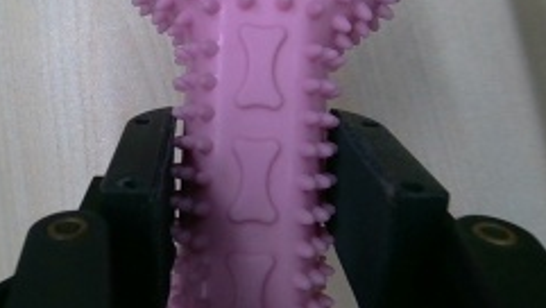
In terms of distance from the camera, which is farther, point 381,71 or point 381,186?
point 381,71

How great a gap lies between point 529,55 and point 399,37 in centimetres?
3.6

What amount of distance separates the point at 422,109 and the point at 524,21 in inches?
1.54

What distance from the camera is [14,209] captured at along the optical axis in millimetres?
147

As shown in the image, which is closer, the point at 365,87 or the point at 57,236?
the point at 57,236

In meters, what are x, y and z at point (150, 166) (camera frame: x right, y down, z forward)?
(-0.018, 0.002, 0.073)

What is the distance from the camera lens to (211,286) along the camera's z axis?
0.246 ft

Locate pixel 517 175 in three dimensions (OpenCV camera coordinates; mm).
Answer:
(68, 5, 150)

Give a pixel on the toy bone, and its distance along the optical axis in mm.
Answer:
(263,66), 74 mm

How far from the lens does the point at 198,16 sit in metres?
0.076

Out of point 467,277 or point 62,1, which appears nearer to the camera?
point 467,277

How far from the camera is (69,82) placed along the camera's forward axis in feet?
0.487

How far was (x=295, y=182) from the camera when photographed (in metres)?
0.076

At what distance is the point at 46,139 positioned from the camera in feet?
0.486

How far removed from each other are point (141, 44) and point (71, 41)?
0.023 metres

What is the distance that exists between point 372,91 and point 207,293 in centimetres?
9.3

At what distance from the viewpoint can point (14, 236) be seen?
147mm

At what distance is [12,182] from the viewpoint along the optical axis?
14.8cm
